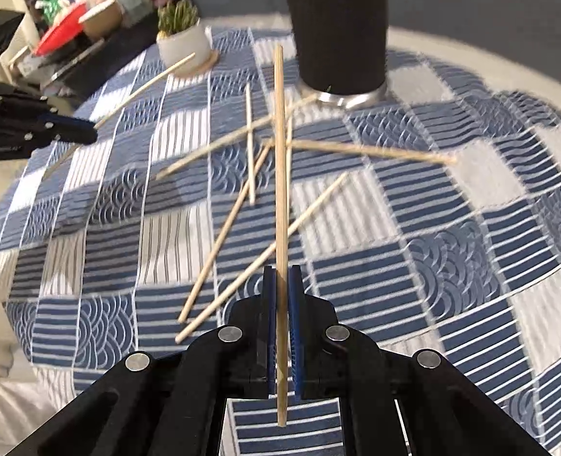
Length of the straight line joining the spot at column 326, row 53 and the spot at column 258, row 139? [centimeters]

11.4 cm

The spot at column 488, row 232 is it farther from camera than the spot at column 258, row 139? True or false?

false

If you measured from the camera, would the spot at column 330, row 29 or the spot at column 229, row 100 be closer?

the spot at column 330, row 29

